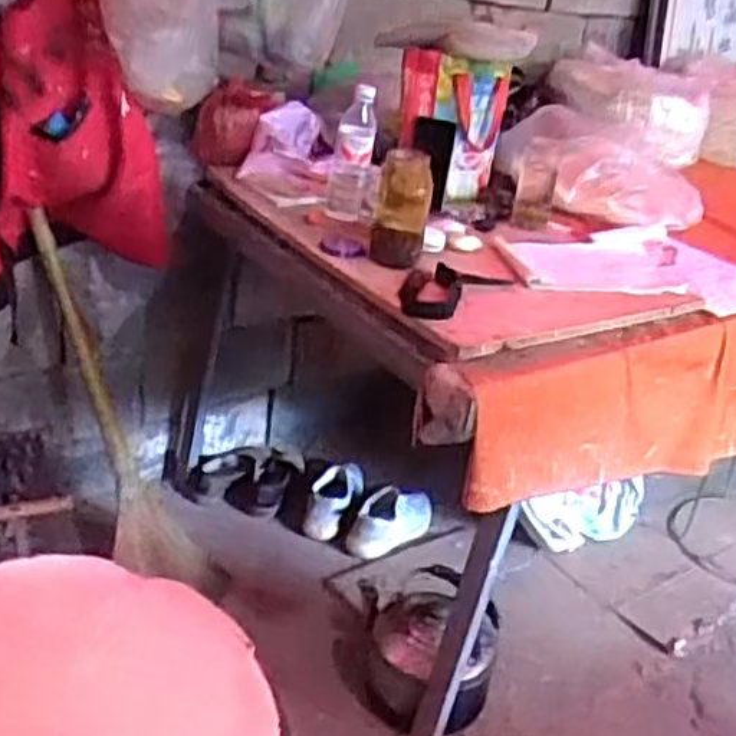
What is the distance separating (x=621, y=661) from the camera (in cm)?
206.8

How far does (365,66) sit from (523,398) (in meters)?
0.921

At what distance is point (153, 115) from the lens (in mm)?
1694

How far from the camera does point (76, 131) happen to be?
1.588 m

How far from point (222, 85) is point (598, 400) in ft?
3.106

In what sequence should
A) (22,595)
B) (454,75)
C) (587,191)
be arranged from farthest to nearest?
(587,191) → (454,75) → (22,595)

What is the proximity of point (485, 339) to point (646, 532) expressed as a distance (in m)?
1.397

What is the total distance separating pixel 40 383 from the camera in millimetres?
2025

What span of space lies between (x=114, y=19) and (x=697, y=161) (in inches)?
68.74

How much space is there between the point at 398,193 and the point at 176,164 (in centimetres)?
58.9

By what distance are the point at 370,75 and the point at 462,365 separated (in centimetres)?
91.1

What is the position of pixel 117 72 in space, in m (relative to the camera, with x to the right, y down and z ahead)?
(-0.411, -0.484, 1.540)

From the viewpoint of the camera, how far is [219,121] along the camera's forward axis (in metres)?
1.763

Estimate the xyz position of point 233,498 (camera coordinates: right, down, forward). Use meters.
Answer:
(-0.326, 0.315, 2.313)

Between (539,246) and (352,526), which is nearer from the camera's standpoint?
(539,246)

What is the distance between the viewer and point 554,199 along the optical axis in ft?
6.269

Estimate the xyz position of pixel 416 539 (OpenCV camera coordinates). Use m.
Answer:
(0.115, 0.408, 2.261)

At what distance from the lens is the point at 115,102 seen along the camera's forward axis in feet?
5.228

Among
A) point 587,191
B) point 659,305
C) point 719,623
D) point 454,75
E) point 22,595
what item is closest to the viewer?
point 22,595

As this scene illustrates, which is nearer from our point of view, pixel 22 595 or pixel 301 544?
pixel 22 595

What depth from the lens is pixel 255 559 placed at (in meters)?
2.171

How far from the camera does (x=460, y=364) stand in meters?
1.283

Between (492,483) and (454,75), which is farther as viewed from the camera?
(454,75)
